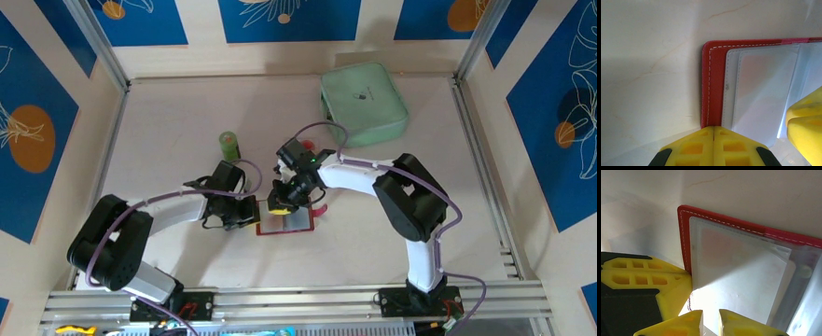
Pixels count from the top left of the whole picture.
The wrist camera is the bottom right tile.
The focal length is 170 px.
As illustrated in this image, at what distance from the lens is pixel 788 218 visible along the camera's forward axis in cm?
7.4

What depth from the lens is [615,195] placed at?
0.538 ft

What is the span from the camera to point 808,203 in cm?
6.7

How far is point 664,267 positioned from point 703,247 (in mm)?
42

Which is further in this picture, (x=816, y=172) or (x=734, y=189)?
(x=734, y=189)

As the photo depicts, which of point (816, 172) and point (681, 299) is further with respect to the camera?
point (681, 299)

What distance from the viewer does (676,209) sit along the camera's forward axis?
0.383ft

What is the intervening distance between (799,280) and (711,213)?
0.188 feet

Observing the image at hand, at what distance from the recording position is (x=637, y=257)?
5.10 inches

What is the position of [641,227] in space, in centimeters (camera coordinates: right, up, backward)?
(-6.7, 2.4, -15.8)

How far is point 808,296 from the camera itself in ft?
0.245

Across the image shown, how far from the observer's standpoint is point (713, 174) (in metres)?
0.088

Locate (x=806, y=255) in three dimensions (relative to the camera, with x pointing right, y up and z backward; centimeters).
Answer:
(4.0, -0.1, -7.1)

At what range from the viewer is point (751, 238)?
83 mm

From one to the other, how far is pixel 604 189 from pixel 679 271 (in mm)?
126

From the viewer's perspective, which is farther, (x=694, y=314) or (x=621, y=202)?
(x=621, y=202)
